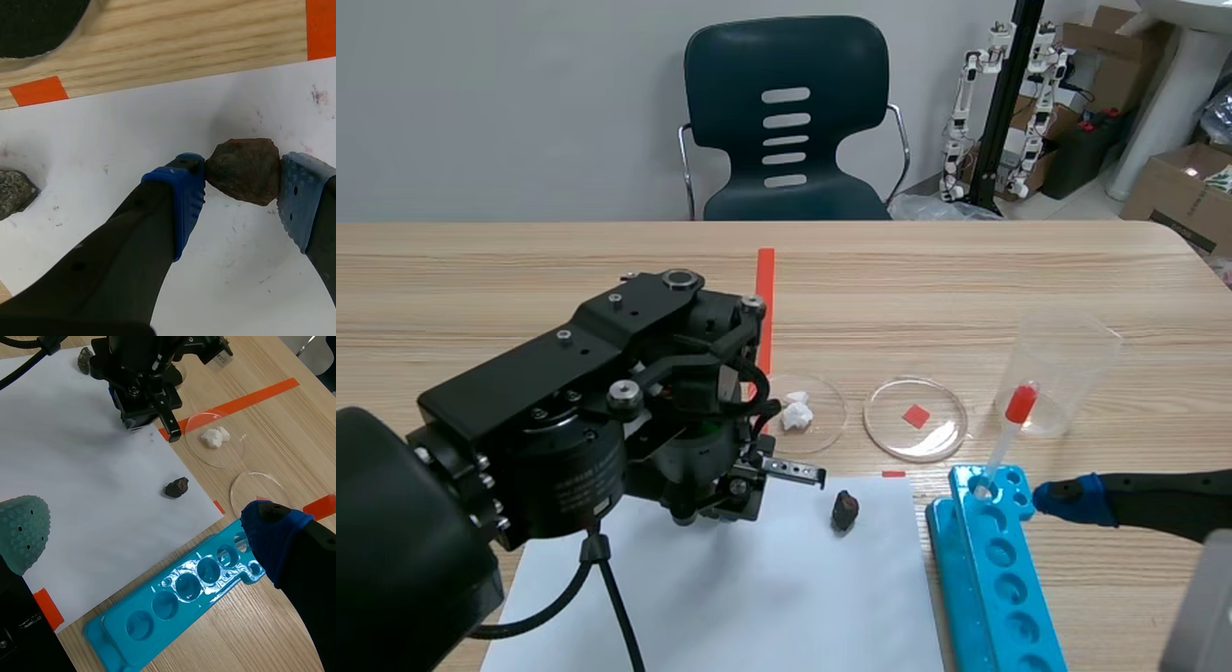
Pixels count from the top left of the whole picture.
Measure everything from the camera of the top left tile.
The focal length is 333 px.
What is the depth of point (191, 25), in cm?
10.0
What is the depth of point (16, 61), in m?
0.110
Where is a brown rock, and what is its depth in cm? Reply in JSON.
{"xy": [245, 163], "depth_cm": 12.7}
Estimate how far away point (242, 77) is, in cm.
10.7
